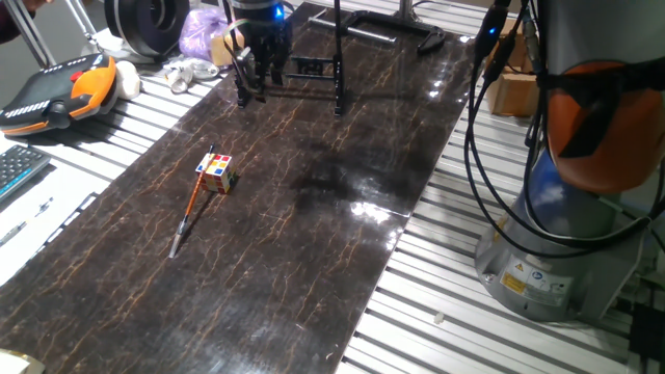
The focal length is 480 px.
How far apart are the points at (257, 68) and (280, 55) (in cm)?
5.8
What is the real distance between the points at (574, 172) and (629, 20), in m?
0.154
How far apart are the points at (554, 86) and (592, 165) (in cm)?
8.9
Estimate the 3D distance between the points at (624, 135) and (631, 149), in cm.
1.5
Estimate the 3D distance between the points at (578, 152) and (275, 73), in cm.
52.8
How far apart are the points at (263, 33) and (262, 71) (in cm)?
6.5
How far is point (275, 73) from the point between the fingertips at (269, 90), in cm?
3.6
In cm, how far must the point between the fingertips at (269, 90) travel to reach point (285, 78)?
3.7
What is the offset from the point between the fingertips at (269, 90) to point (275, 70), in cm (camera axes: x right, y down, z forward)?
1.0, -3.8, 0.6
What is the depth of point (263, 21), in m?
0.703
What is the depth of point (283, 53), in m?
0.800
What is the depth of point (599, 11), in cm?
43.6
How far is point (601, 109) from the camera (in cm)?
46.2
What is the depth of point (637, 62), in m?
0.438
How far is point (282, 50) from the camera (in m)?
0.794
